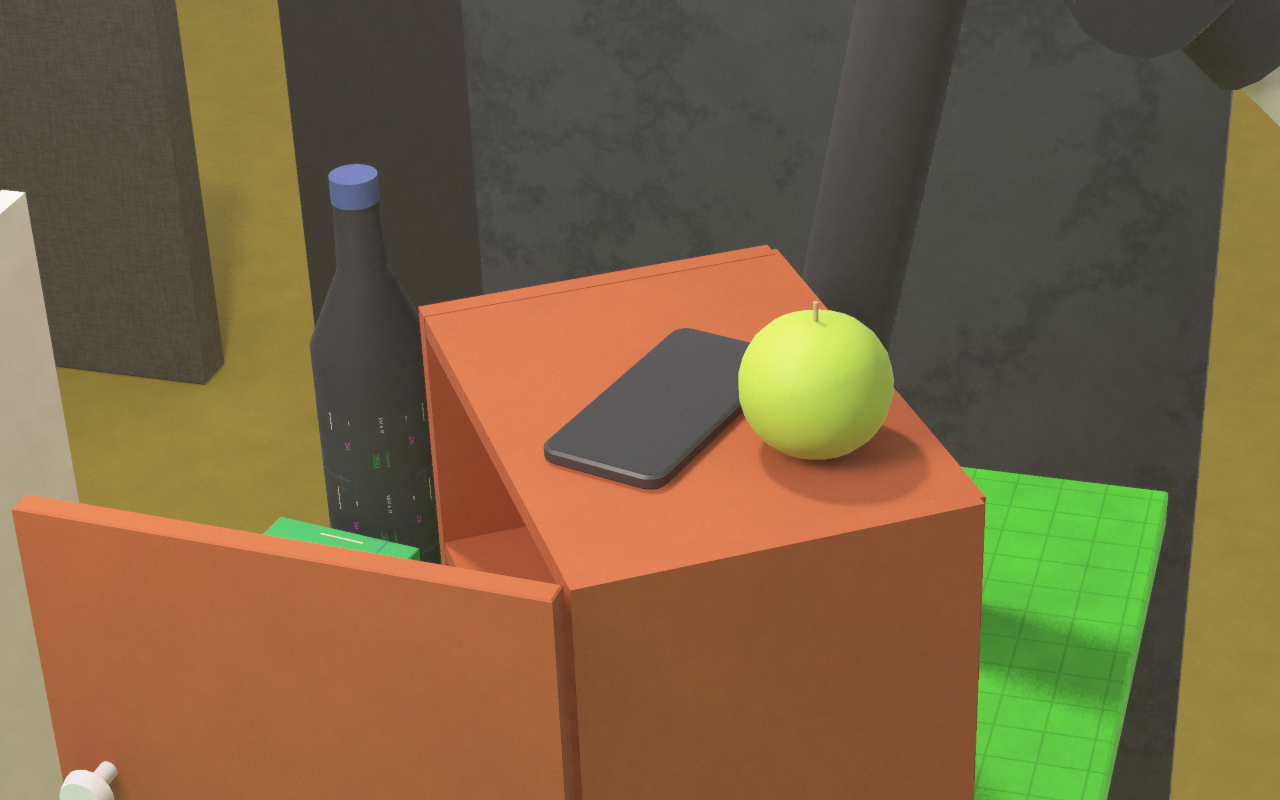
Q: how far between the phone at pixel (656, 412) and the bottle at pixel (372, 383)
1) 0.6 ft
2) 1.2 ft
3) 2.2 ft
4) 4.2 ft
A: 2)
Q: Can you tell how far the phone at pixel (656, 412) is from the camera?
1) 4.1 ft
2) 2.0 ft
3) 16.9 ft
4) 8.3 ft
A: 1)
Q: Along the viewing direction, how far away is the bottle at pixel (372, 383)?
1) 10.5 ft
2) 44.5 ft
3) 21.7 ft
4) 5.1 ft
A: 4)
